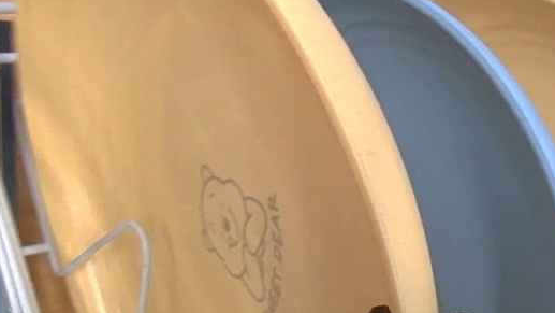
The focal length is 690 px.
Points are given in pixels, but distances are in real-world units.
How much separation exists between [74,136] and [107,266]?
0.046 metres

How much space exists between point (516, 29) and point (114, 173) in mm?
143

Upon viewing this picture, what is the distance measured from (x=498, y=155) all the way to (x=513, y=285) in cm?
3.2

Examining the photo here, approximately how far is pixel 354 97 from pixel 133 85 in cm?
10.3

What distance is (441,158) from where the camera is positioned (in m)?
0.175

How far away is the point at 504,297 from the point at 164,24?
0.106 metres

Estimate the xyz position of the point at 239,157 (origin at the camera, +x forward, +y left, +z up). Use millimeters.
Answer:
(176, 8, -1)

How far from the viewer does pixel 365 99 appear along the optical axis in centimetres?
12.0

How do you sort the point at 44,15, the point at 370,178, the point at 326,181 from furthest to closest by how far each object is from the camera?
1. the point at 44,15
2. the point at 326,181
3. the point at 370,178

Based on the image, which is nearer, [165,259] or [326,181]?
[326,181]

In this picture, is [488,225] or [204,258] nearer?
[488,225]

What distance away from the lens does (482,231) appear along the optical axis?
16.5cm

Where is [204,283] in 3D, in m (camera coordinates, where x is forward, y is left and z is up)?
(0.207, 0.020, -0.037)

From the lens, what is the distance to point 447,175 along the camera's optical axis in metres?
0.174

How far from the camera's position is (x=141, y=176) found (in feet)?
0.729

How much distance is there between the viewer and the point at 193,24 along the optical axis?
17.2cm

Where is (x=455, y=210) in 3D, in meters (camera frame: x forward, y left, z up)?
(0.172, -0.045, -0.013)

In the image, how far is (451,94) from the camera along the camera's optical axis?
0.552 ft

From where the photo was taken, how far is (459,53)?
16.2 centimetres

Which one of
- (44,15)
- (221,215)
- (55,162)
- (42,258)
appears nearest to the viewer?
(221,215)

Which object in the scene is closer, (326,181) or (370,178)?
(370,178)

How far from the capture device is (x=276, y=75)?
15.2cm

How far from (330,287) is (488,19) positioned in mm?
136
